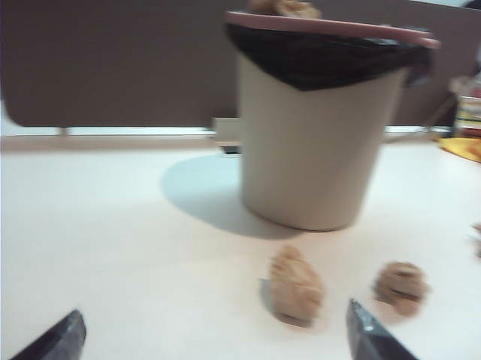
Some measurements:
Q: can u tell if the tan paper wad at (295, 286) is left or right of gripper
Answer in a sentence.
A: Measured against the claw, the tan paper wad at (295, 286) lies right.
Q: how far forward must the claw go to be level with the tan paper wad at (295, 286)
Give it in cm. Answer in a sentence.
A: The remaining forward travel before the fingers are even with the tan paper wad at (295, 286) is 16.6 centimetres.
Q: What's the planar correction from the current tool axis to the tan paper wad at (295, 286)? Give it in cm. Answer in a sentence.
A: The alignment correction needed for the tan paper wad at (295, 286) in the gripper's own frame is 5.3 centimetres to the right and 16.1 centimetres down.
